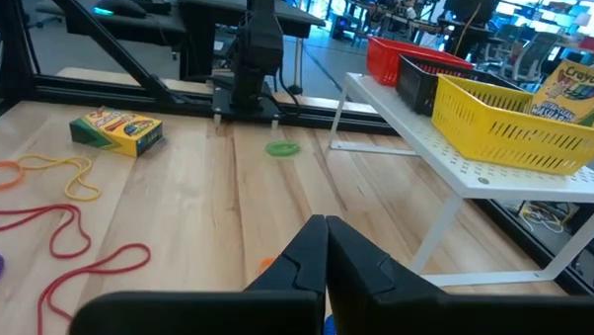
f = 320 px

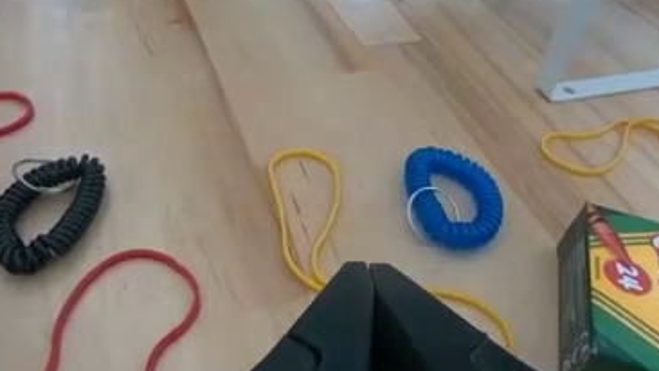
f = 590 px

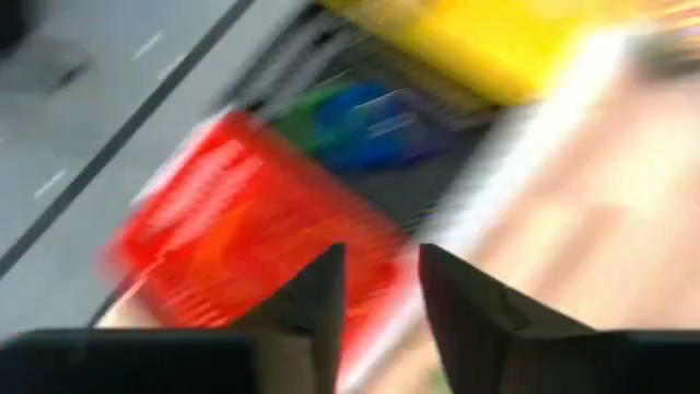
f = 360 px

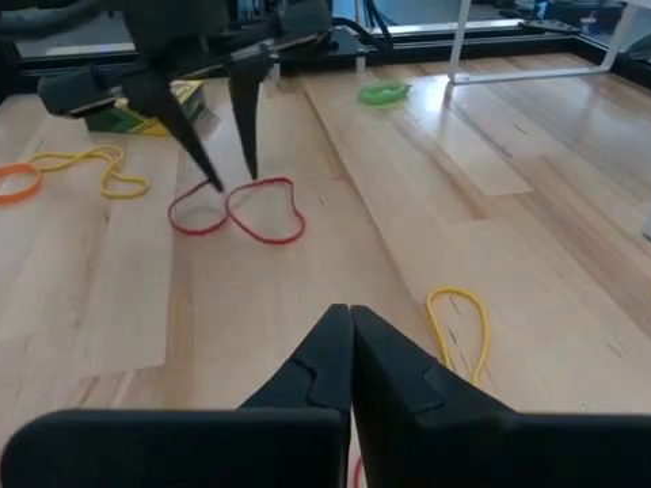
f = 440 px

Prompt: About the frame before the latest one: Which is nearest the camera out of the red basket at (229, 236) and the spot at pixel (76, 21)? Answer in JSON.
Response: {"answer": "red basket at (229, 236)"}

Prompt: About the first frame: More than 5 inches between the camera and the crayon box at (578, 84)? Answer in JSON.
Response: {"answer": true}

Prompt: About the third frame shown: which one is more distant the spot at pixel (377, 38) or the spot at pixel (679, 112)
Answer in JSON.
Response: {"answer": "spot at pixel (679, 112)"}

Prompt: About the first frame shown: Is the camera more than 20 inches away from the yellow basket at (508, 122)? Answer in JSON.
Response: {"answer": false}

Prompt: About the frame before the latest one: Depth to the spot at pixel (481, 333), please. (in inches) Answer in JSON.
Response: {"answer_in": 2.6}

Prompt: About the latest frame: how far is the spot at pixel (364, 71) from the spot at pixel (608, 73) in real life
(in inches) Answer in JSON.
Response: {"answer_in": 11.9}

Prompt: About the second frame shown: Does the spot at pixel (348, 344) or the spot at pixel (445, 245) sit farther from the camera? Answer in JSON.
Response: {"answer": "spot at pixel (445, 245)"}

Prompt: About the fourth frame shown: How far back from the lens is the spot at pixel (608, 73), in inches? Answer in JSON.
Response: {"answer_in": 21.7}

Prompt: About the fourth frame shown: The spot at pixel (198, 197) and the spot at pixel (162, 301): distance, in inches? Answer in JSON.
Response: {"answer_in": 4.3}

